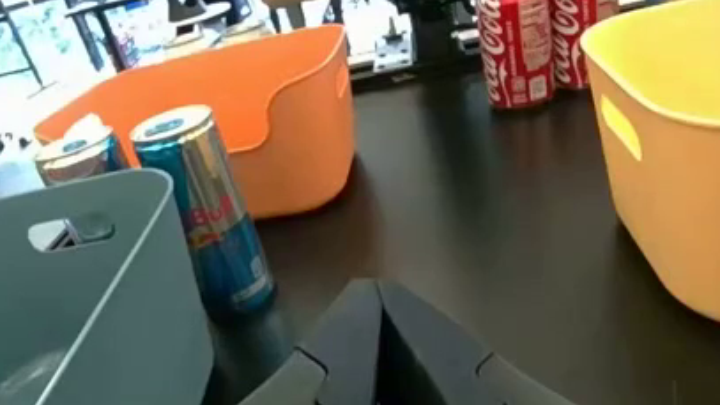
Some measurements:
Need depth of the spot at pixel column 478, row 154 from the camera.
Roughly 558 mm.
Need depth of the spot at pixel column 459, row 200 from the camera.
Roughly 493 mm.
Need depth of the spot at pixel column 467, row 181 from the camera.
Roughly 518 mm.
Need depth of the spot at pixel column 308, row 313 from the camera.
Roughly 396 mm.
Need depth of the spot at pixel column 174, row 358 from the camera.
Roughly 292 mm.
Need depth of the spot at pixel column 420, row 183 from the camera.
Roughly 532 mm.
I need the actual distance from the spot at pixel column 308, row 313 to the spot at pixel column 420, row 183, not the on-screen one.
Roughly 189 mm.
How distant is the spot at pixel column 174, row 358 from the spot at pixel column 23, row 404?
They're about 157 mm apart.
